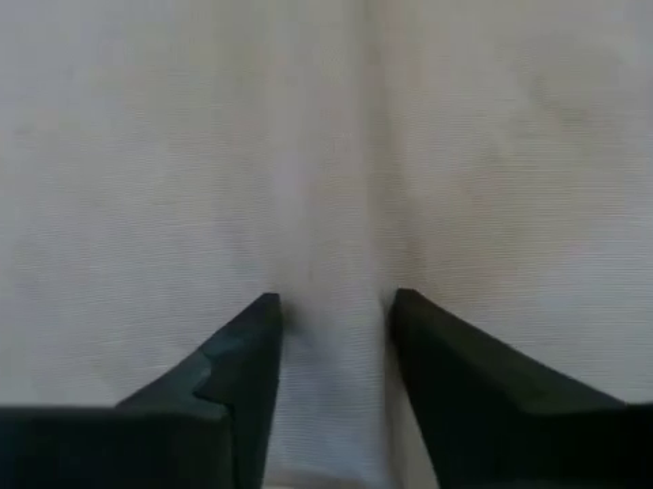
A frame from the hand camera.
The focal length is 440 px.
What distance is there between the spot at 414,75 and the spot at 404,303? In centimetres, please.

Measured in 3D, the distance from the spot at 414,75 to the spot at 404,303 is 5.5 cm.

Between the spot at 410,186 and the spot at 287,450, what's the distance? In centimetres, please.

Measured point to point, the spot at 410,186 and the spot at 287,450 are 6.7 cm apart.

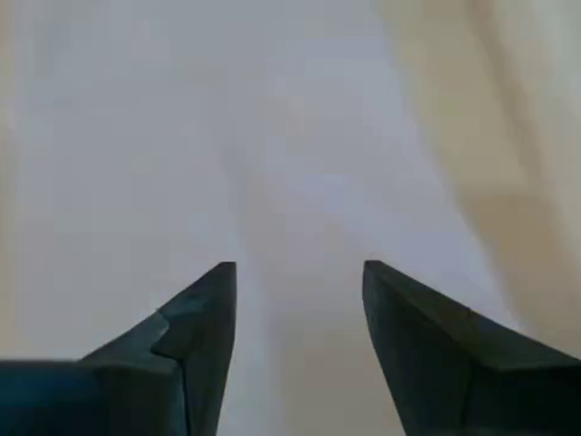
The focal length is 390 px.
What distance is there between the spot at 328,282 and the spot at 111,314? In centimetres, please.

Measured in 3D, the distance from the spot at 328,282 to the spot at 111,314 is 10.8 cm.

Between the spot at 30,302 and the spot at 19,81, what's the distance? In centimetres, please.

Measured point to point, the spot at 30,302 and the spot at 19,81 are 13.8 cm apart.

